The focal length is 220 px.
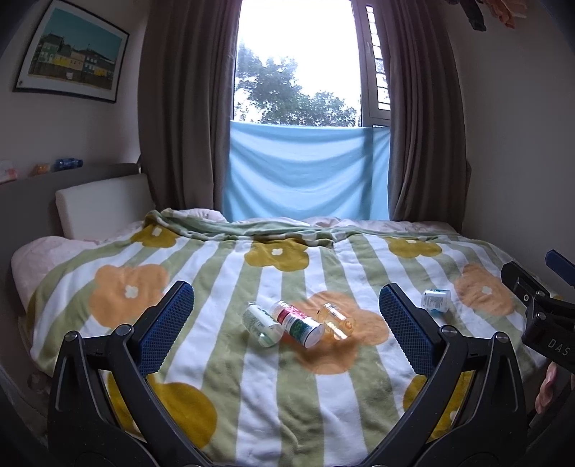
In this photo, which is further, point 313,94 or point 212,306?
point 313,94

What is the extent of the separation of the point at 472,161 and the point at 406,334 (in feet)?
5.008

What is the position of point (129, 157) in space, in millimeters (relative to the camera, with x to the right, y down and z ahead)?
(-979, -393, 1074)

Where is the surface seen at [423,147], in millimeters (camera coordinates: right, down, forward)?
(836, -452, 1130)

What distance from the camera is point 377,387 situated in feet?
0.941

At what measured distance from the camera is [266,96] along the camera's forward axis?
4.137 feet

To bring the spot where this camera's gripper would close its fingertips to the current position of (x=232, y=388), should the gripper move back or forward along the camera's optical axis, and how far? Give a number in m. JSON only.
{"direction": "forward", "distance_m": 0.167}

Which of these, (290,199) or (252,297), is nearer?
(252,297)

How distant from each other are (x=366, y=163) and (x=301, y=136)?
447 millimetres

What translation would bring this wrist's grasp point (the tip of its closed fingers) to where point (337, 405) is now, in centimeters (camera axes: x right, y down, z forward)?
(8.1, 27.1, 13.4)

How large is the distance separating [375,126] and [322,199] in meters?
0.605

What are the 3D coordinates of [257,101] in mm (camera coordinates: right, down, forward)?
(-194, -764, 1268)

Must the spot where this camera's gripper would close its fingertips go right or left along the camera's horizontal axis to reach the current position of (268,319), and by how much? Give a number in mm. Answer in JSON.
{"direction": "left", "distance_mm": 40}

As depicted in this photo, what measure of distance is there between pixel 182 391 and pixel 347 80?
5.500 feet

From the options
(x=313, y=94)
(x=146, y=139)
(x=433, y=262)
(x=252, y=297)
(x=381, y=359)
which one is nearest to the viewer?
(x=381, y=359)

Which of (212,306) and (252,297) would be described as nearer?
(212,306)

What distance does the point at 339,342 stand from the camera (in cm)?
42.1

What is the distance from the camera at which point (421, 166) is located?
1.164m

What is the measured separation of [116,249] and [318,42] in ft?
5.435

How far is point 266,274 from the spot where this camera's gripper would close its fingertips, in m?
0.587

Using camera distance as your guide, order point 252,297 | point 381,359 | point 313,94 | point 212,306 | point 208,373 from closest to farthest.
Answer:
1. point 208,373
2. point 381,359
3. point 212,306
4. point 252,297
5. point 313,94

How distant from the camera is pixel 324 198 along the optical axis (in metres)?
1.388

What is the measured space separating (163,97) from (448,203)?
1.937m

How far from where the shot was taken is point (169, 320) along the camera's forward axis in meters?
0.082

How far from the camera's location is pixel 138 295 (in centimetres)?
48.4

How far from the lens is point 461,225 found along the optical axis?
1.164 meters

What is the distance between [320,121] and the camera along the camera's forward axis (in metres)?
1.313
